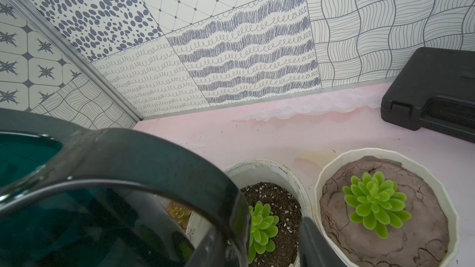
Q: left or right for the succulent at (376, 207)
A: Right.
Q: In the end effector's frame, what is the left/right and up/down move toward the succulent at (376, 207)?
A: Right by 12.7 cm, then down by 9.2 cm.
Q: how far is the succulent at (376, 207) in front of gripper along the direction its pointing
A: 9.0 cm.
